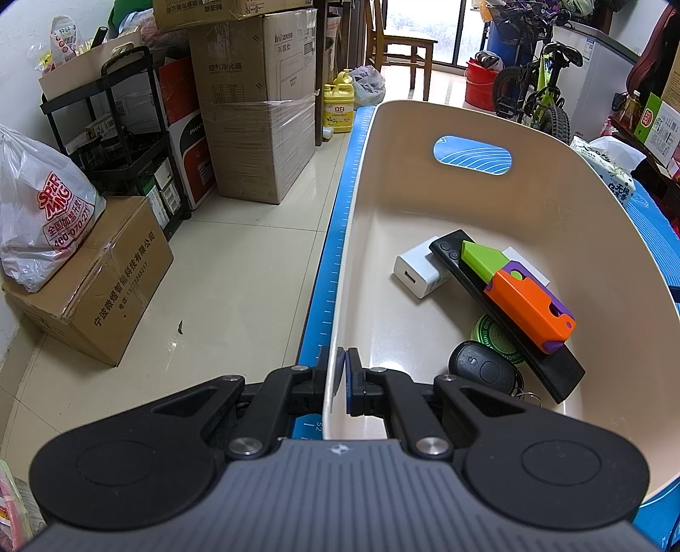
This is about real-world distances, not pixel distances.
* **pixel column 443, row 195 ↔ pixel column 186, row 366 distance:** 657mm
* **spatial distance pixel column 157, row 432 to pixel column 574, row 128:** 1703mm
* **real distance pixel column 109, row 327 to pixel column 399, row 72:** 2529mm
